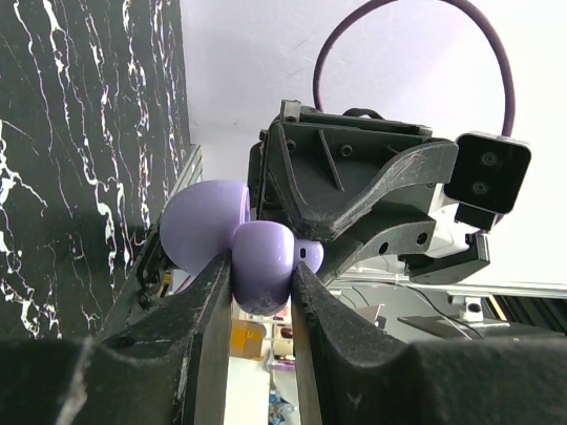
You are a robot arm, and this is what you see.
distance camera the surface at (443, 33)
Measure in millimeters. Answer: 686mm or so.
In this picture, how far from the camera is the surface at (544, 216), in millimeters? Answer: The depth is 882mm.
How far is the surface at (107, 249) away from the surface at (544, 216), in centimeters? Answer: Somewhere around 87.0cm.
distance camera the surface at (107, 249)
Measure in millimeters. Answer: That's 402mm.
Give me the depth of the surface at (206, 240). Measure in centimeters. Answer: It's about 15.9cm away.
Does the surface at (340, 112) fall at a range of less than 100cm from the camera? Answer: Yes.
